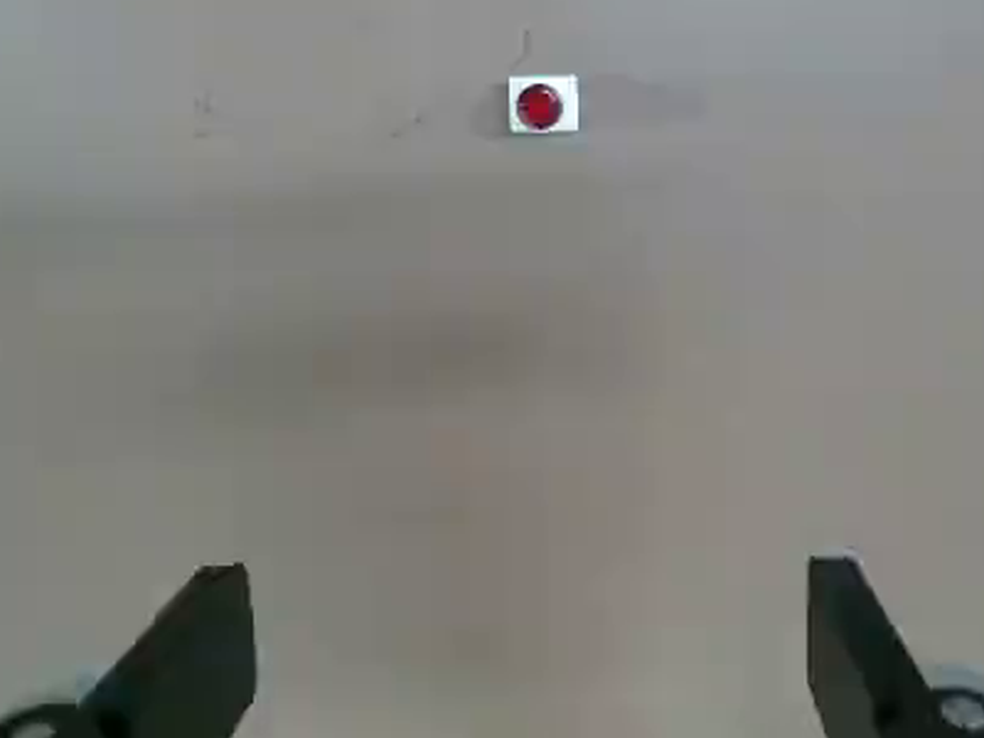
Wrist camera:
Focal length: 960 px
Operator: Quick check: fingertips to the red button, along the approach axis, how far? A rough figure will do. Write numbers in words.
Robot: Thirty-five centimetres
